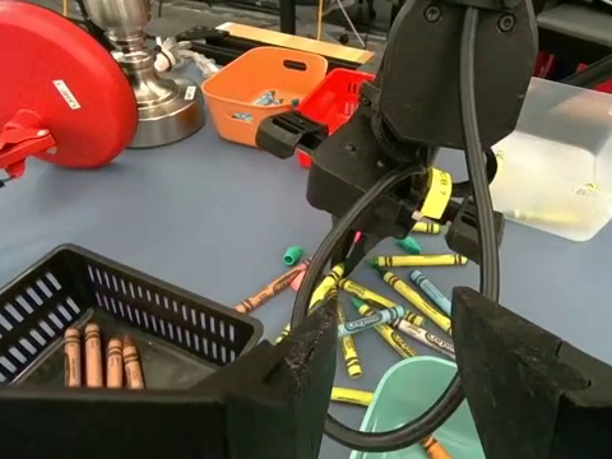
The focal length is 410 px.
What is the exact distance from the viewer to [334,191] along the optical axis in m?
0.215

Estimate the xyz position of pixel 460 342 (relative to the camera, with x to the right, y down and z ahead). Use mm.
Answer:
(35, 25, 89)

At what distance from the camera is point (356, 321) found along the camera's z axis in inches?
11.62

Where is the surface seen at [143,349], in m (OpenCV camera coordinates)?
(-0.109, 0.081, 0.288)

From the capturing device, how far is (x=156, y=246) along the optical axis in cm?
36.4

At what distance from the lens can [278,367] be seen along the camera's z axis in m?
0.065

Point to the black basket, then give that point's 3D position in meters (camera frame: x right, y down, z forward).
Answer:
(102, 314), at (-0.143, 0.060, 0.306)

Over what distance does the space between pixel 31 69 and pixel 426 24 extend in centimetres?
34.9

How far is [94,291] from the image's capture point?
299 millimetres

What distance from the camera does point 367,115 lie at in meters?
0.234

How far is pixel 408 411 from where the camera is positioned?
24.0 cm

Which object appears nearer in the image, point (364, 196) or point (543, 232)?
point (364, 196)

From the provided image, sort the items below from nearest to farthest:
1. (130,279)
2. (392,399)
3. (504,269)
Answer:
(392,399)
(130,279)
(504,269)

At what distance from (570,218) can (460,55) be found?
27.7 centimetres

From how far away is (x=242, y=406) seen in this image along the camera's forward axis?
44 millimetres

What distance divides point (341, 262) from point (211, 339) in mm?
114

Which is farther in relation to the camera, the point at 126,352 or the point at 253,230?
the point at 253,230

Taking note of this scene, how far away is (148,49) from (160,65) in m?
0.103
